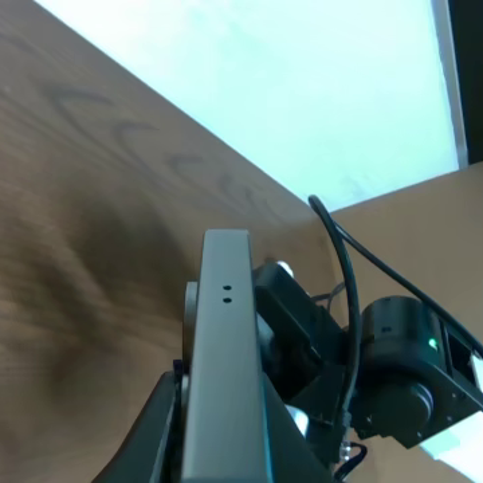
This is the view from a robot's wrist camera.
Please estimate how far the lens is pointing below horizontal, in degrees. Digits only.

24

